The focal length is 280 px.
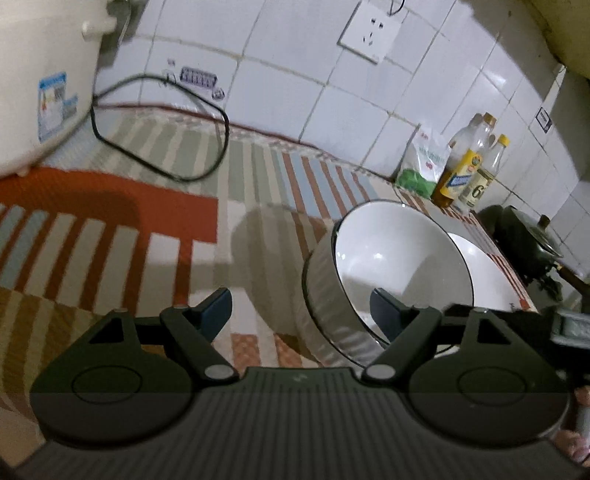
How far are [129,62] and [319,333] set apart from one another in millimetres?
469

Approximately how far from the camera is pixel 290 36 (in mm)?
360

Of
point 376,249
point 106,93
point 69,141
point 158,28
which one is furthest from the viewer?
point 106,93

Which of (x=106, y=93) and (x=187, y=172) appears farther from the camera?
(x=106, y=93)

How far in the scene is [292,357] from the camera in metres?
0.196

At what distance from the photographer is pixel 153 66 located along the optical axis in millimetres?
343

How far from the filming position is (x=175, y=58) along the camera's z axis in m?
0.346

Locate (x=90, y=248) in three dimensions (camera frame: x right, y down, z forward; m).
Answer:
(-0.173, 0.017, 0.182)

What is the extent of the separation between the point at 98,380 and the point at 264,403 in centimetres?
4.2

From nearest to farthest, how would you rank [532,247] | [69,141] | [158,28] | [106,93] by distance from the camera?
[69,141] → [158,28] → [106,93] → [532,247]

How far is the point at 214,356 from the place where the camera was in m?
0.067

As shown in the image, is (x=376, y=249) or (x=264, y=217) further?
(x=264, y=217)

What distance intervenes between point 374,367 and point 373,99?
1.651 feet

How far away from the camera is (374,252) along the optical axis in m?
0.214

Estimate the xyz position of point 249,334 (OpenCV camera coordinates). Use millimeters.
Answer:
(-37, 82, 198)

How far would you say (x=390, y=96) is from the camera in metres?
0.462

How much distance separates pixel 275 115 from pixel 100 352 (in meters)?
0.463

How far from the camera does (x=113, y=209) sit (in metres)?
0.221

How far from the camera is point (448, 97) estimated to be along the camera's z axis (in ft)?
1.555

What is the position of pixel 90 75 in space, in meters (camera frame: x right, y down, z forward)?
(-0.274, -0.202, 0.244)

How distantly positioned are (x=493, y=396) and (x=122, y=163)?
35.6 cm

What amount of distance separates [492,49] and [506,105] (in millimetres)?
170
